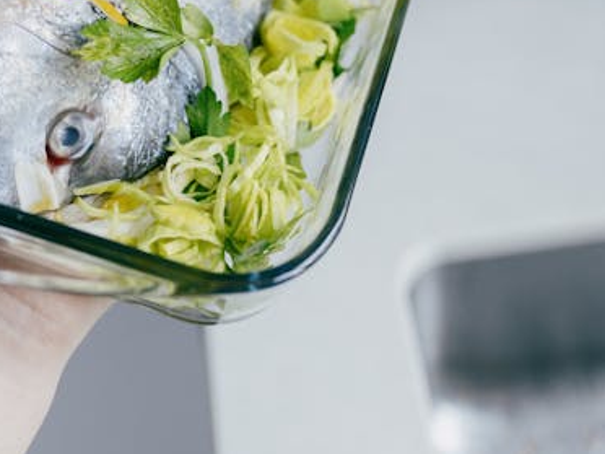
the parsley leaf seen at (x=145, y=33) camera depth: 0.668 metres
